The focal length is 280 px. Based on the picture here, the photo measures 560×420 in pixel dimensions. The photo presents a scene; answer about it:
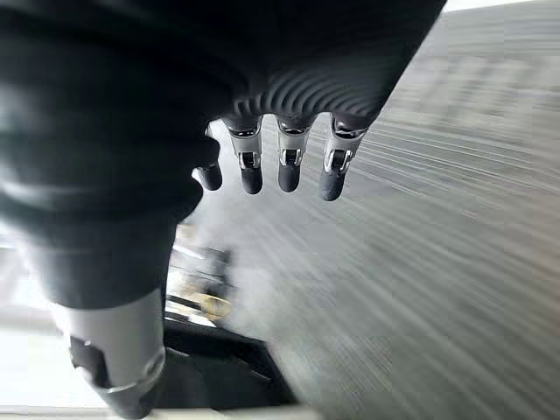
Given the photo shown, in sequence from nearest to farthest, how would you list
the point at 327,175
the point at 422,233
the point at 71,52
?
1. the point at 71,52
2. the point at 327,175
3. the point at 422,233

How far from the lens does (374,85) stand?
0.081m

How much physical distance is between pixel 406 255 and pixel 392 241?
3.7 cm

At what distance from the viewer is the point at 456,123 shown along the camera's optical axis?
502 mm

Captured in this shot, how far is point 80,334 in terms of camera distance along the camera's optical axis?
0.072 metres

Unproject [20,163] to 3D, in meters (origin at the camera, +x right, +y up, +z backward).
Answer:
(-0.043, 0.011, -0.049)

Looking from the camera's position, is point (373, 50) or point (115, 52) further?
point (373, 50)

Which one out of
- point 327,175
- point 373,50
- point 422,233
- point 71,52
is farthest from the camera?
point 422,233

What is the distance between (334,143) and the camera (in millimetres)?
141

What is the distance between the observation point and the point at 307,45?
6.3 centimetres

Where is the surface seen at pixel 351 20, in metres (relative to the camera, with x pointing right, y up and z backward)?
(0.018, 0.043, -0.058)

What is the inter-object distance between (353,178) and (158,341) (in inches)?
23.90

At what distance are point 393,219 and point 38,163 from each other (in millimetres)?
571

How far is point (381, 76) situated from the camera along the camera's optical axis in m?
0.077

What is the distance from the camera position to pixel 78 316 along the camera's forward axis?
68 mm

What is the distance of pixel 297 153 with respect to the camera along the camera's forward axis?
0.644ft

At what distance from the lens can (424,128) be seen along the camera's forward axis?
542 mm

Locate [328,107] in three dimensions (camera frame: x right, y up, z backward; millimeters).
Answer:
(21, 39, -91)

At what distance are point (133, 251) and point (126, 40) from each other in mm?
41

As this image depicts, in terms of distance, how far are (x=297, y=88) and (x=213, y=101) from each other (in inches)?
1.13

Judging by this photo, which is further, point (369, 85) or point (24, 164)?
point (369, 85)

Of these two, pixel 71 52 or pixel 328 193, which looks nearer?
pixel 71 52

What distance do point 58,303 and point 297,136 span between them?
0.150 metres
